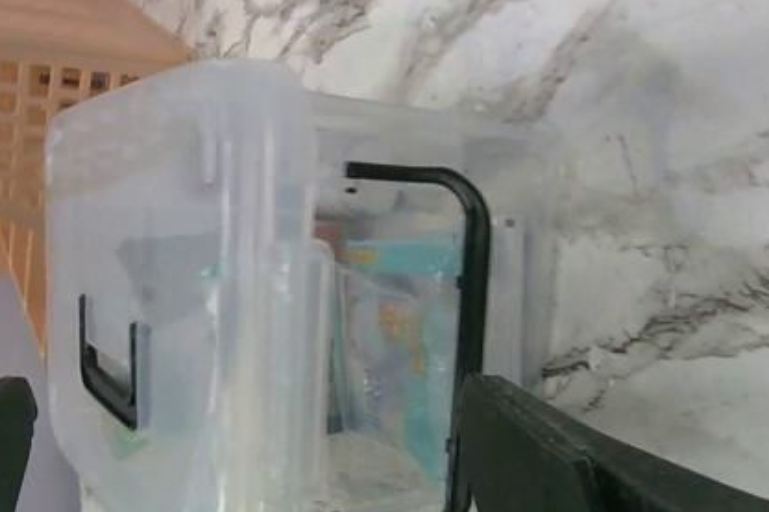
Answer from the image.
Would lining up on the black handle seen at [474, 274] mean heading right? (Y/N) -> Y
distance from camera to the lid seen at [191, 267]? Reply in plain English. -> Measured from the camera, the lid seen at [191, 267] is 222 millimeters away.
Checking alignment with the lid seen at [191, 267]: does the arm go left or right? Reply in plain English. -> To grasp the lid seen at [191, 267], the jaws have to slide left.
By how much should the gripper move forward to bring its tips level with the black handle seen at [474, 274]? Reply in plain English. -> The approach depth from the fingertips to the black handle seen at [474, 274] is about 50 millimeters.
